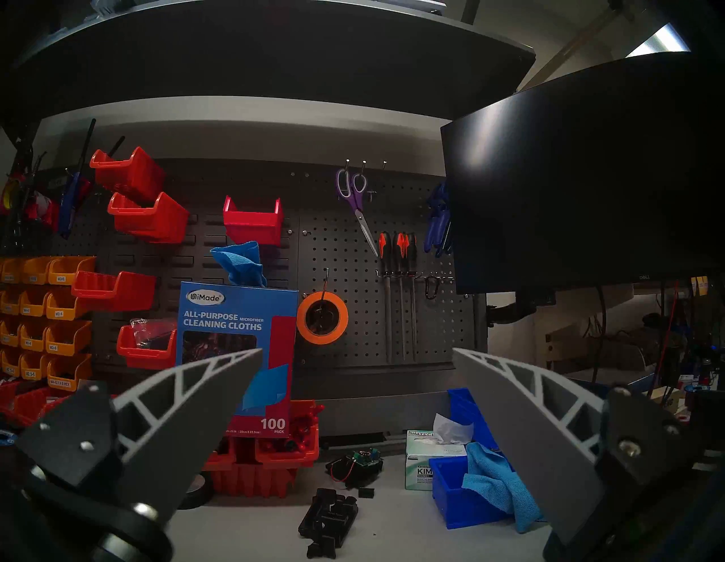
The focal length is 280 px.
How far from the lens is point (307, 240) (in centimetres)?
66.6

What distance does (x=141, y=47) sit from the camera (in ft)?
1.469

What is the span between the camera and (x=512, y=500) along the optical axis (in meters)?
0.348

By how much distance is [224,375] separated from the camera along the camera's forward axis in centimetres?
8.1

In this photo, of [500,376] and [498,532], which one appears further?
[498,532]

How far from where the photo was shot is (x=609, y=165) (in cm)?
33.9

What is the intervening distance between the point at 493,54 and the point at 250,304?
726mm

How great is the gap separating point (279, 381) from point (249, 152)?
0.670 meters

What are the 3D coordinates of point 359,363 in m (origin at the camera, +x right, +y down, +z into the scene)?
(0.006, 0.201, 0.649)

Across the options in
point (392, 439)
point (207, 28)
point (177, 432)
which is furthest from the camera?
point (392, 439)

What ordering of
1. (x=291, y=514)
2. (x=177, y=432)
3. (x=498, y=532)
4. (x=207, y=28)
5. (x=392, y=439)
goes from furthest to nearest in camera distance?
(x=392, y=439)
(x=207, y=28)
(x=291, y=514)
(x=498, y=532)
(x=177, y=432)

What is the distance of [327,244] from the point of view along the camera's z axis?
67.4 centimetres

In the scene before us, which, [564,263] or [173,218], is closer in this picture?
[564,263]

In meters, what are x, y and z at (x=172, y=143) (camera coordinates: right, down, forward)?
(-0.548, -0.400, 0.737)

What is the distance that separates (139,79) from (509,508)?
1166 mm

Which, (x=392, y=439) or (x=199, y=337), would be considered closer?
(x=199, y=337)

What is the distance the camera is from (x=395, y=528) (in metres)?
0.381

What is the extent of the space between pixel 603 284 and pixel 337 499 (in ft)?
1.748

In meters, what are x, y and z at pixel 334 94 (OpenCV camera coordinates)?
(-0.060, -0.482, 0.682)

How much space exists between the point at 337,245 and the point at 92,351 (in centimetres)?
63.9

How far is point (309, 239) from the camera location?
2.189ft

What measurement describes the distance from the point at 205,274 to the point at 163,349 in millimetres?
195

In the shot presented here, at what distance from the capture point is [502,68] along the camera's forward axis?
56.2cm
